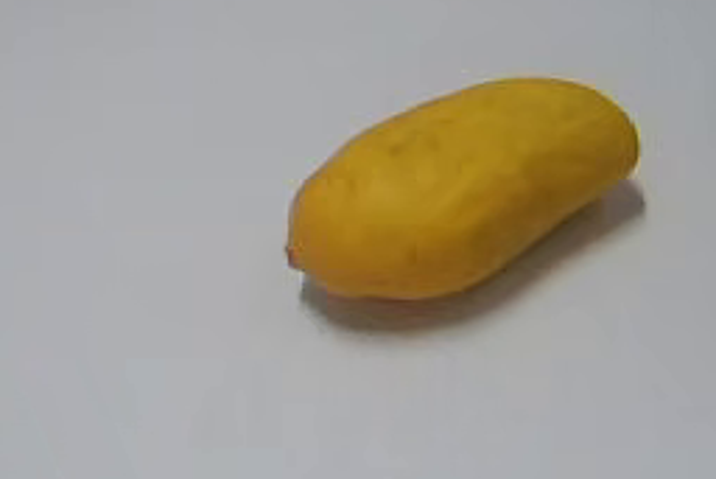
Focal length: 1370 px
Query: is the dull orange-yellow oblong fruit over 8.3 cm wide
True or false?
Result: false
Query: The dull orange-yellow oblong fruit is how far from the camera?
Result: Estimated at 45.1 cm.
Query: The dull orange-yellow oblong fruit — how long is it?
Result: 12.6 cm end to end.
